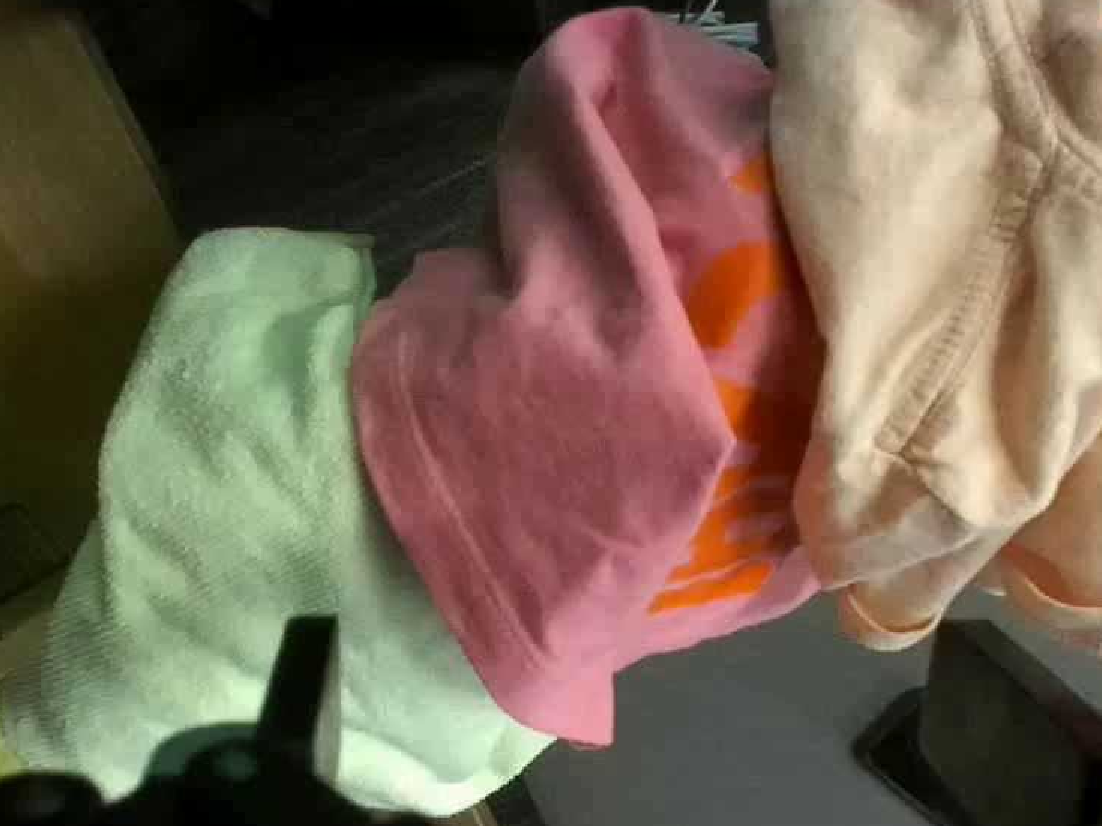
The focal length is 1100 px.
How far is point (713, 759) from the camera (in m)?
0.835
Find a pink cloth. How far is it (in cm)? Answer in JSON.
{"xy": [587, 355], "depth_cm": 25.7}
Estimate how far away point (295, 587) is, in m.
0.295
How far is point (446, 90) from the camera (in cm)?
129.3
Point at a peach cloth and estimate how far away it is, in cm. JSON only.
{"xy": [1081, 129], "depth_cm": 21.6}
